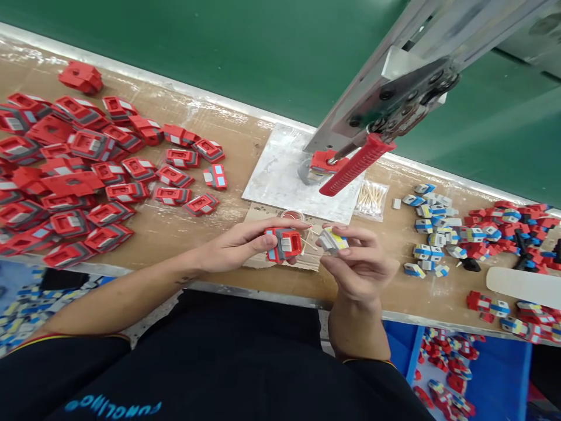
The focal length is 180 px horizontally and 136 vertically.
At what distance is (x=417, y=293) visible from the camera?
0.363 meters

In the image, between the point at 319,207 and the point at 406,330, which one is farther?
the point at 406,330

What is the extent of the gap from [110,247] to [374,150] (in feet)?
1.185

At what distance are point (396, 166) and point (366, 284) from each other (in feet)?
1.128

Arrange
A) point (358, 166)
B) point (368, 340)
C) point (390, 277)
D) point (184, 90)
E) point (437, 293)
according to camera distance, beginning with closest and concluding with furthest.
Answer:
point (358, 166), point (390, 277), point (368, 340), point (184, 90), point (437, 293)

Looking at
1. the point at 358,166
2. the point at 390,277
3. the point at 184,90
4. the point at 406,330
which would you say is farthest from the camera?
the point at 406,330

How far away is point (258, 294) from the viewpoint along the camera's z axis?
30.6 cm

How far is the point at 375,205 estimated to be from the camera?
348mm

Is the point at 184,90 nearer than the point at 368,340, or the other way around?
the point at 368,340

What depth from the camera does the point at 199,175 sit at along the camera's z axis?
310 millimetres

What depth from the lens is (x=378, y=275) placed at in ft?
0.623

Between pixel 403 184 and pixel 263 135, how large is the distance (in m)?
0.315

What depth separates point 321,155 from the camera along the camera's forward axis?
24.6 cm

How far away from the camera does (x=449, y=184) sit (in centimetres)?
41.3

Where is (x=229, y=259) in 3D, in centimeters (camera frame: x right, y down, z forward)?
(-5.3, 6.8, 19.0)

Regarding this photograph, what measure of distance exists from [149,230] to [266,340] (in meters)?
0.353

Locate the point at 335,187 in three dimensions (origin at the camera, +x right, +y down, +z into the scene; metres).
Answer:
(0.057, -0.032, 0.187)

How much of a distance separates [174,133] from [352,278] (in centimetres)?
34.7

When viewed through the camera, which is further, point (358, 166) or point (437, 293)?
point (437, 293)

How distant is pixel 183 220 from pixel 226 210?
2.75 inches

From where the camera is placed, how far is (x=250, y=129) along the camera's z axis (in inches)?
13.15

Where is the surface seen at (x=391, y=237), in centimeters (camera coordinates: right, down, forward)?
(22.6, 7.4, 36.9)

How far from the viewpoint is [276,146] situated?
1.063 ft
